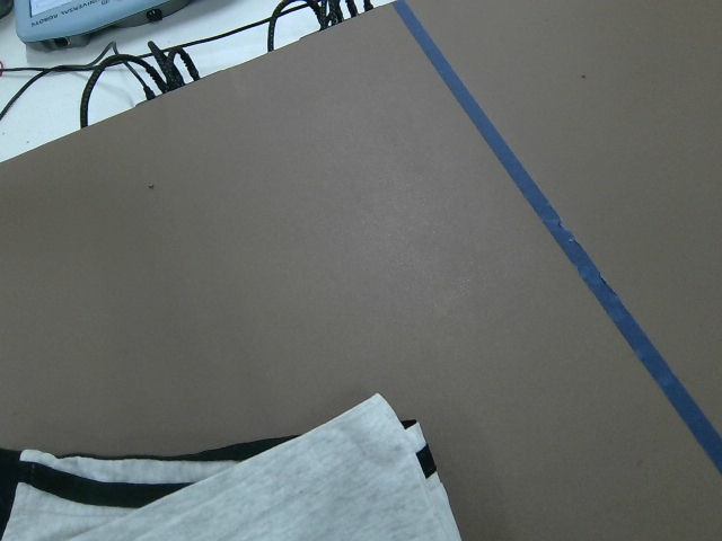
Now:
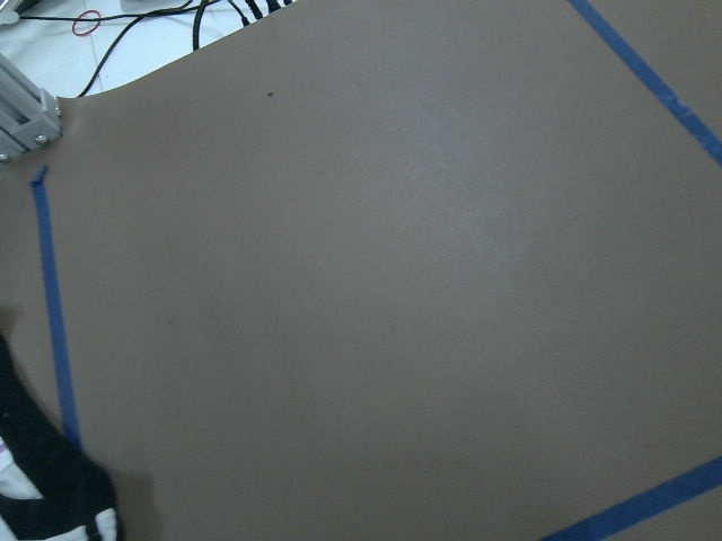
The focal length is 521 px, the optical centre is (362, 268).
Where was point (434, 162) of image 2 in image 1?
[313, 277]
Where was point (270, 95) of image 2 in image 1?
[150, 187]
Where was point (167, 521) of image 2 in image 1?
out of view
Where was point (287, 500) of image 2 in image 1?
out of view
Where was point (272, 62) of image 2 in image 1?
[157, 150]
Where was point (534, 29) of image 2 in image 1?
[426, 135]
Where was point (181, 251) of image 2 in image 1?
[31, 366]
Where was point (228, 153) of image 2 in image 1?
[97, 252]
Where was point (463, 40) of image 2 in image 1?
[355, 141]
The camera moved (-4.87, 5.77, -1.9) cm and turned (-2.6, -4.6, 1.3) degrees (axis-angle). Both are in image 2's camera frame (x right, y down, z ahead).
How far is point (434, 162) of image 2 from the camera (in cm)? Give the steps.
Same point in image 1: (313, 277)
Lens distortion: small
Without the rotation = (313, 277) rotated by (2.6, 4.6, -1.3) degrees = (355, 254)
Shift in y = 254 − 162 = 92 px
Pixels from centre = 254 − 268 = -14 px
Depth = (focal length × move down − pixels from centre × move ahead) ÷ shift = (521 × 5.77 − (-14) × (-1.9)) ÷ 92 = (3006.17 − 26.6) ÷ 92 = 2979.57 ÷ 92 = 32.4 cm
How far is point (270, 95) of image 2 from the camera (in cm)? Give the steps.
Same point in image 1: (150, 187)
Lens distortion: small
Without the rotation = (150, 187) rotated by (2.6, 4.6, -1.3) degrees = (194, 170)
Shift in x = 194 − 270 = -76 px
Pixels from centre = 194 − 362 = -168 px
Depth = (focal length × move right − pixels from centre × move ahead) ÷ shift = (521 × (-4.87) − (-168) × (-1.9)) ÷ (-76) = (-2537.27 − 319.2) ÷ (-76) = -2856.47 ÷ (-76) = 37.6 cm
